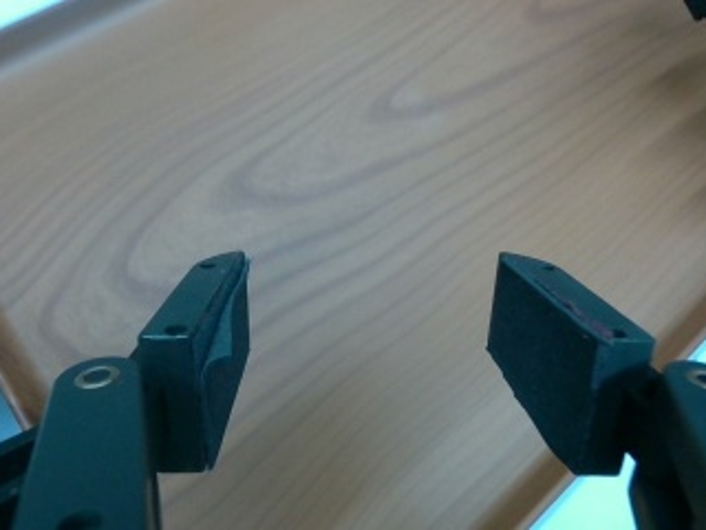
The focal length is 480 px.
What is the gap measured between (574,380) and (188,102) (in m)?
0.180

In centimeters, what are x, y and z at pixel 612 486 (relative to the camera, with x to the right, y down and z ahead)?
(8.4, 7.2, 15.9)

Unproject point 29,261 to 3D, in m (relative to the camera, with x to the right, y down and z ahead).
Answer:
(-0.116, -0.001, 0.164)

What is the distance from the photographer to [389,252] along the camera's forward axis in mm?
181

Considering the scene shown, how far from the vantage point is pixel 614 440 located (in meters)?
0.076

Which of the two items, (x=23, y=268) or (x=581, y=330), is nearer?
(x=581, y=330)

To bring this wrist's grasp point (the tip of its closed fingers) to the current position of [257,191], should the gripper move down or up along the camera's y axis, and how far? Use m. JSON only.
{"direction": "up", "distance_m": 0.036}

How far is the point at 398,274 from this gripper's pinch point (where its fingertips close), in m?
0.066

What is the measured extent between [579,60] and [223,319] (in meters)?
0.222

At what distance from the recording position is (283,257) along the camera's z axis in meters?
0.175

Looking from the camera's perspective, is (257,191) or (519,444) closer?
(519,444)

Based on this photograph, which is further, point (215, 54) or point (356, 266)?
point (215, 54)

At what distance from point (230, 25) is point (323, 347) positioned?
0.154 m

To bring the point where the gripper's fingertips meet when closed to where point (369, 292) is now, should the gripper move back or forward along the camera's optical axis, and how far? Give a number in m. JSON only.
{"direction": "forward", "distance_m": 0.060}

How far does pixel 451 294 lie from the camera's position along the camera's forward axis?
0.177 metres

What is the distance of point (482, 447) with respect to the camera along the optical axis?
0.159m

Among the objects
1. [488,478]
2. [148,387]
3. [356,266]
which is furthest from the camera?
[356,266]

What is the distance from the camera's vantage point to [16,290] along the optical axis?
0.523 feet

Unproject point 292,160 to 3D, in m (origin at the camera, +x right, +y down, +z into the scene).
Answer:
(-0.025, -0.042, 0.191)

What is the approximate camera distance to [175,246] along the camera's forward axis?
0.172m

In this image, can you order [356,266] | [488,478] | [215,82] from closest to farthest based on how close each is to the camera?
[488,478] → [356,266] → [215,82]

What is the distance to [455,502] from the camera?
151 millimetres

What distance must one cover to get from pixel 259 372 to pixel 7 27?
7.06 inches

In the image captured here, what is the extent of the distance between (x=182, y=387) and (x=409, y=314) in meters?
0.112

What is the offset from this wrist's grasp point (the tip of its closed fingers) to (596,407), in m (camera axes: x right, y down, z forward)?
(0.034, 0.014, -0.040)

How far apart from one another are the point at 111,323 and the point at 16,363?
0.031 meters

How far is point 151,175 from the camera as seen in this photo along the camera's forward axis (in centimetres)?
18.2
